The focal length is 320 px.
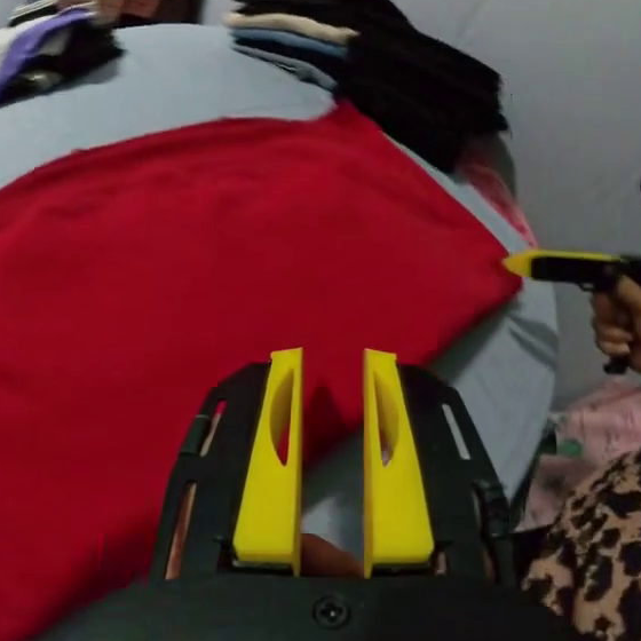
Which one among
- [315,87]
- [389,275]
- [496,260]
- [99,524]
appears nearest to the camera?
[99,524]

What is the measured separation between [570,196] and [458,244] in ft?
2.283

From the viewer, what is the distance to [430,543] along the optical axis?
0.183 ft

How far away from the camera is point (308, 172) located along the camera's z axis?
389 millimetres

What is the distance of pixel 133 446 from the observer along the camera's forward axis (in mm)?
185

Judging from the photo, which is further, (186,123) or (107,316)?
(186,123)

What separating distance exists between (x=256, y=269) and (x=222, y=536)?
0.247 meters

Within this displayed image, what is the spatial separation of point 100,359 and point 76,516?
0.374 feet

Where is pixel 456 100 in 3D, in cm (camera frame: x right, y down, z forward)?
(24.4, -41.8, 49.8)

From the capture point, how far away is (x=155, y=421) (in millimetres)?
198

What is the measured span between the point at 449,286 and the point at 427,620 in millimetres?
339

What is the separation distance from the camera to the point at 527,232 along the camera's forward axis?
0.603m

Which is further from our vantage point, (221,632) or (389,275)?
(389,275)

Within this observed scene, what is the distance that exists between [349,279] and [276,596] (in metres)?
0.275

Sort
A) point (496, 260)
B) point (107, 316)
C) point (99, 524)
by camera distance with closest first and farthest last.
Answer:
point (99, 524) < point (107, 316) < point (496, 260)

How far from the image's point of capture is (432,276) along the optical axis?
0.340 metres

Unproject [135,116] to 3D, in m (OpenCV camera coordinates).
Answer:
(-0.285, -0.324, 0.404)

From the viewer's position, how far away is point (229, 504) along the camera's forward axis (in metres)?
0.065

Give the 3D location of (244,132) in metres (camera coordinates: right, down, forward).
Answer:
(-0.104, -0.259, 0.401)

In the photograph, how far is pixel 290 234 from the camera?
317 mm

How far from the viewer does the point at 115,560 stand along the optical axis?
143 millimetres

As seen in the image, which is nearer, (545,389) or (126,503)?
(126,503)
